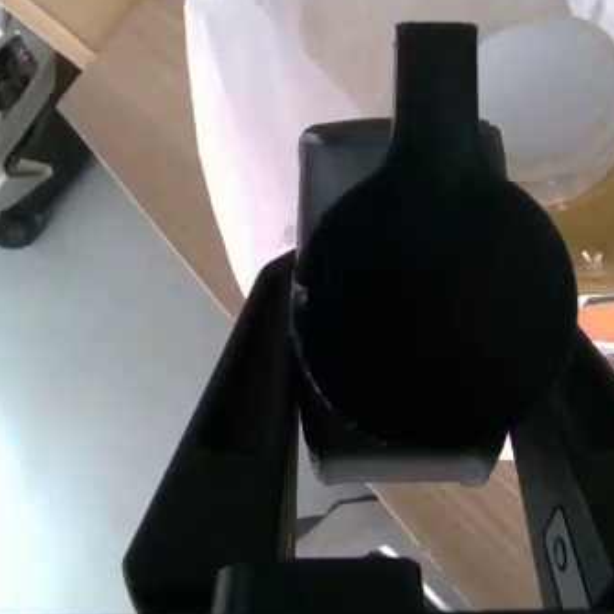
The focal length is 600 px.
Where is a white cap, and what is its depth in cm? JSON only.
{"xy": [552, 83], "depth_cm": 12.9}
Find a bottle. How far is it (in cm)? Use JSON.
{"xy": [589, 131], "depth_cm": 12.8}
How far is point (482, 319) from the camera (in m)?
0.071
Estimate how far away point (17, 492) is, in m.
1.458
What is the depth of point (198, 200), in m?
0.434
